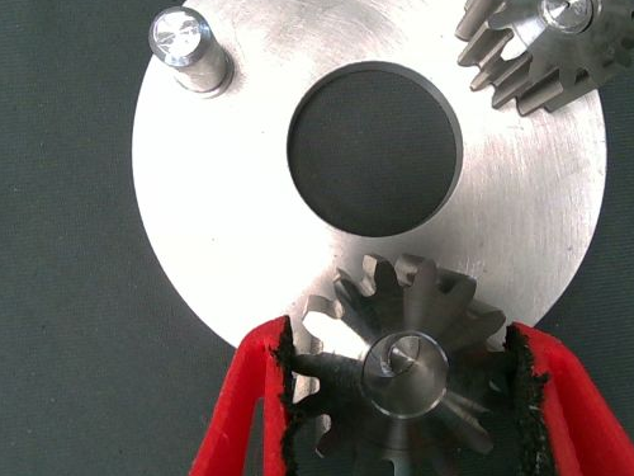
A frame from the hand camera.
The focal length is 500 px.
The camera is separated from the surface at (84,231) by 0.145 meters.
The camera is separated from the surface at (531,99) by 0.126 meters.
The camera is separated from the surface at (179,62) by 0.114 meters.
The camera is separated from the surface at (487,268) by 0.138 meters.
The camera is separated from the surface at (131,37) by 0.144 meters.
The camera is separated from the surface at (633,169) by 0.143 meters.
